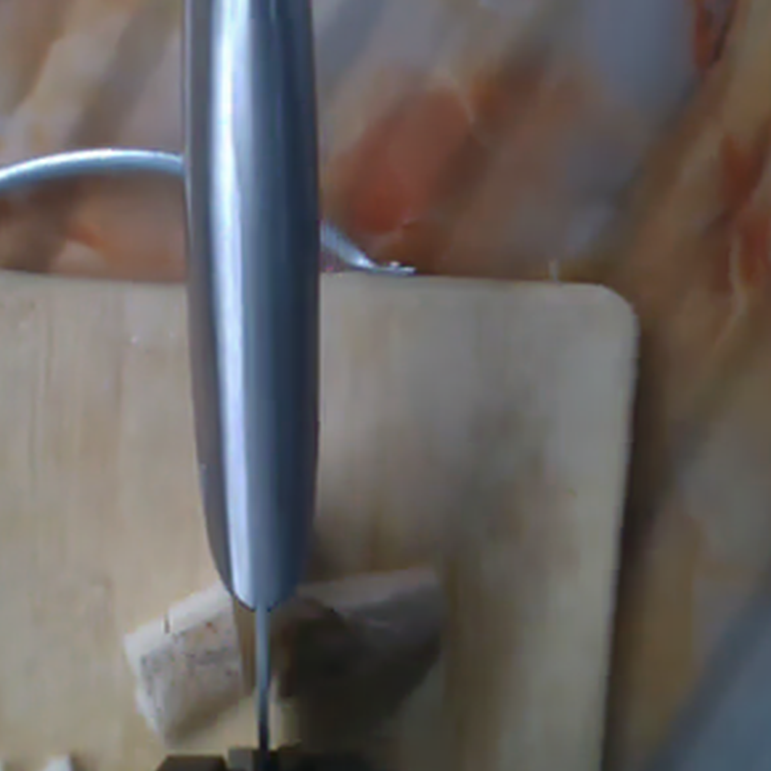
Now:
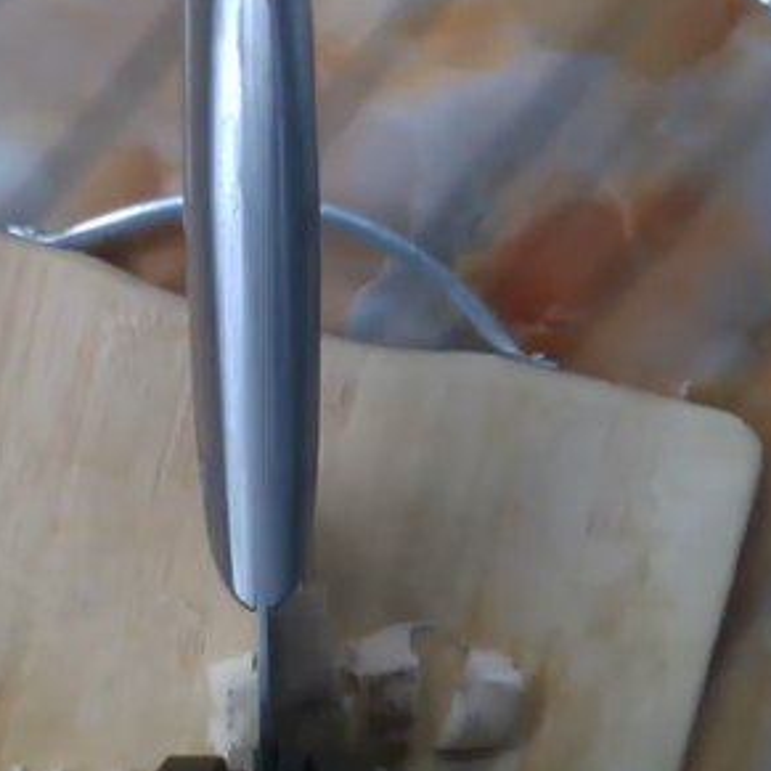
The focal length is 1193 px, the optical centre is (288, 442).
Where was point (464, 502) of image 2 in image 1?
[344, 428]
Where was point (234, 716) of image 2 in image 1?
[153, 683]
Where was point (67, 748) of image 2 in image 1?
[1, 739]
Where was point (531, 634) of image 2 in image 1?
[434, 549]
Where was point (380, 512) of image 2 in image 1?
hidden
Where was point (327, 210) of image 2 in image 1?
[153, 158]
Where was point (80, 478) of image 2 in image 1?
out of view
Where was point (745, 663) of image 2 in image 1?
[670, 533]
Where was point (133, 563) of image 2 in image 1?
[26, 550]
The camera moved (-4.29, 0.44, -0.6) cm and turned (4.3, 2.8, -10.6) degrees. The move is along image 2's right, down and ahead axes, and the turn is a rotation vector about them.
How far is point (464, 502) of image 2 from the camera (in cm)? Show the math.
In image 1: (344, 428)
Lens distortion: small
With the camera's turn undone = (344, 428) rotated by (-4.3, -2.8, 10.6) degrees = (279, 522)
Shift in x = 279 − 464 = -185 px
Pixels from centre = 279 − 288 = -9 px
Depth = (focal length × move right − pixels from centre × move ahead) / shift = (1193 × (-4.29) − (-9) × (-0.6)) / (-185) = (-5117.97 − 5.4) / (-185) = -5123.37 / (-185) = 27.7 cm
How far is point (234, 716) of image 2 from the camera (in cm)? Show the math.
In image 1: (153, 683)
Lens distortion: small
With the camera's turn undone = (153, 683) rotated by (-4.3, -2.8, 10.6) degrees = (39, 744)
Shift in x = 39 − 234 = -195 px
Pixels from centre = 39 − 288 = -249 px
Depth = (focal length × move right − pixels from centre × move ahead) / shift = (1193 × (-4.29) − (-249) × (-0.6)) / (-195) = (-5117.97 − 149.4) / (-195) = -5267.37 / (-195) = 27.0 cm
